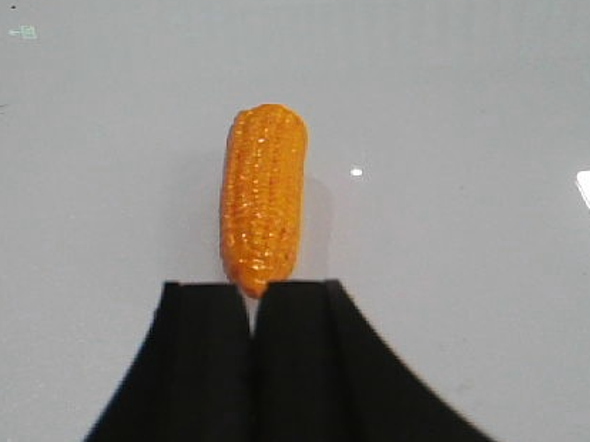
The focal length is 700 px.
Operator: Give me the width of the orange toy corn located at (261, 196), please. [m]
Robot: 0.039 m, roughly.
